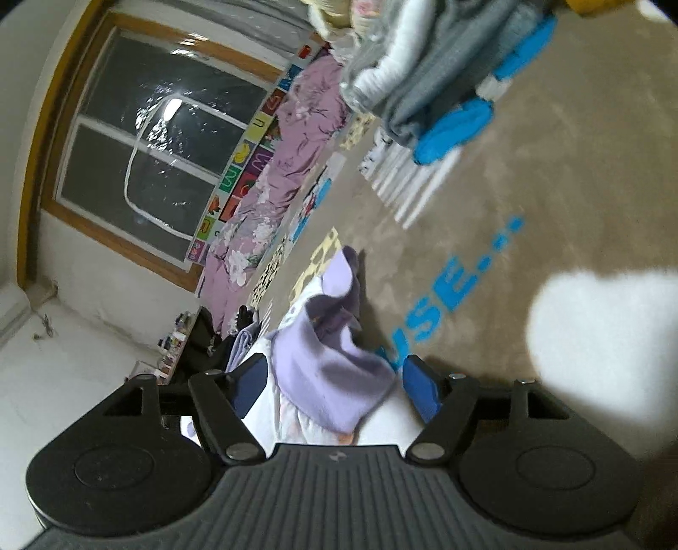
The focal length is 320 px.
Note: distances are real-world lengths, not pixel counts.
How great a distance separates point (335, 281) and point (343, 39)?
83.0 cm

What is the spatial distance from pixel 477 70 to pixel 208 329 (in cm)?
227.0

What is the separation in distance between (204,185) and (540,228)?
1.953m

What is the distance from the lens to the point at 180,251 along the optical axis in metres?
1.939

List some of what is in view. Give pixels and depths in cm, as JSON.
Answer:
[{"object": "beige carpet", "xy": [529, 169], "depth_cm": 14.0}, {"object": "tan carpet", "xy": [529, 140], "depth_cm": 14.6}]

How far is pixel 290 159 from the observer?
1.416m

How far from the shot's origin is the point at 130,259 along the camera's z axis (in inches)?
74.03

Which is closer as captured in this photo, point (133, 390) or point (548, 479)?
point (548, 479)

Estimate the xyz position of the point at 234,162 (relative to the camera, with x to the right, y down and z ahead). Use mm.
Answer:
(-584, -713, 1658)

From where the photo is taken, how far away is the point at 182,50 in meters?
1.359

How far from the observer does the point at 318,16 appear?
24.77 inches

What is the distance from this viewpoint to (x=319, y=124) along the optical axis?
1.284 meters

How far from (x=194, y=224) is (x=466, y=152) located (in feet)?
6.363

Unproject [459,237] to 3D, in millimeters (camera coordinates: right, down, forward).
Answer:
(75, -29, 178)

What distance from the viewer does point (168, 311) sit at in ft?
6.885

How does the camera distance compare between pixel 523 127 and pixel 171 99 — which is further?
pixel 171 99

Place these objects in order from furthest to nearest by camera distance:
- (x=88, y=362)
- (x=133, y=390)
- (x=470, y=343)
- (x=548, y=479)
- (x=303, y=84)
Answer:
(x=88, y=362), (x=303, y=84), (x=470, y=343), (x=133, y=390), (x=548, y=479)

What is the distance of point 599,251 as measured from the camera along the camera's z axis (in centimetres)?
8.8
